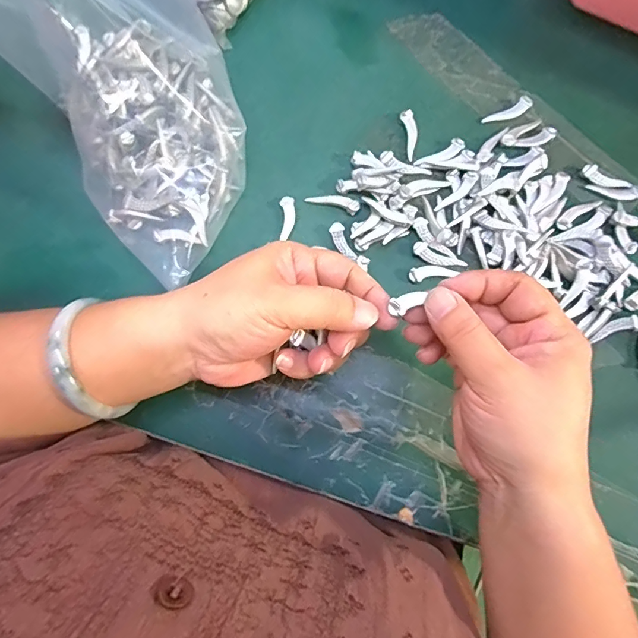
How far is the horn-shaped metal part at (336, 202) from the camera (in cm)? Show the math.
Edges: (308, 197), (357, 211)
Actual span ≈ 3.7 cm
Span in pixels = √((357 - 308)² + (211 - 197)²) = 51 px
Focal length ≈ 440 px
Distance from the camera = focal length × actual span / span in pixels = 440 × 3.7 / 51 = 31.9 cm
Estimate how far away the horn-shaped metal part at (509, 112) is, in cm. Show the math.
Edges: (481, 123), (528, 96)
Actual span ≈ 4.1 cm
Span in pixels = √((528 - 481)² + (123 - 96)²) = 54 px
Distance from the camera = focal length × actual span / span in pixels = 440 × 4.1 / 54 = 33.4 cm
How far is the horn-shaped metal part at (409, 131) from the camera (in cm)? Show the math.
Edges: (402, 111), (412, 162)
Actual span ≈ 3.8 cm
Span in pixels = √((412 - 402)² + (162 - 111)²) = 52 px
Distance from the camera = focal length × actual span / span in pixels = 440 × 3.8 / 52 = 32.2 cm
